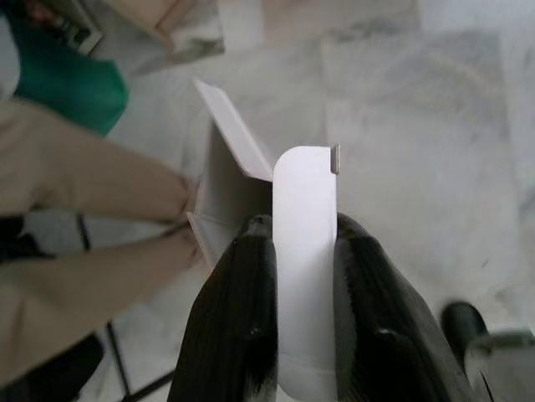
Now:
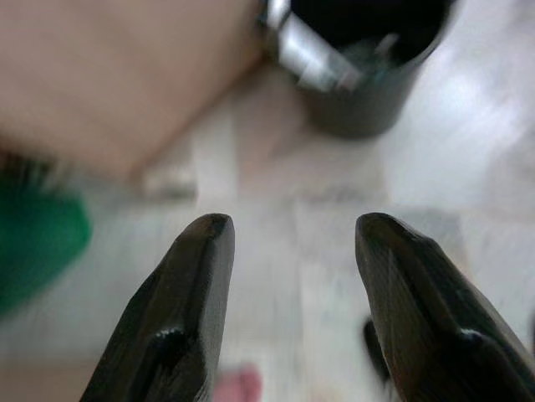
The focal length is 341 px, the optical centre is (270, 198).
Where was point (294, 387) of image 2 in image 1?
hidden
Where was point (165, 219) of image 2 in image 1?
[195, 69]
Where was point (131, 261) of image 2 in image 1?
[169, 110]
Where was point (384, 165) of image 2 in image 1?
out of view
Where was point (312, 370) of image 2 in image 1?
hidden
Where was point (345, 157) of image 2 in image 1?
out of view
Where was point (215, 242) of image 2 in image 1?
on the gripper
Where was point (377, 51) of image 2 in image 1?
out of view
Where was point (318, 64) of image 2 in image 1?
out of view
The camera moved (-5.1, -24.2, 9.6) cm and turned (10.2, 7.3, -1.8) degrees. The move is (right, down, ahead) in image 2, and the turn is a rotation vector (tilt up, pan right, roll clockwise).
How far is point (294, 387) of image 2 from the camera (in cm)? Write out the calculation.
Match in image 1: hidden, so can't triangulate
Depth ≈ 64.0 cm
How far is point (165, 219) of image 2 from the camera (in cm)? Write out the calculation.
Match in image 1: (195, 69)
Lens distortion: small
Without the rotation = (195, 69) rotated by (-10.2, -7.3, 1.8) degrees = (156, 129)
Disparity in y = 129 − 219 = -90 px
Pixels from centre = 129 − 198 = -69 px
Depth = (focal length × move down − pixels from centre × move ahead) / disparity = (341 × (-24.2) − (-69) × 9.6) / (-90) = (-8252.2 − (-662.4)) / (-90) = -7589.8 / (-90) = 84.3 cm
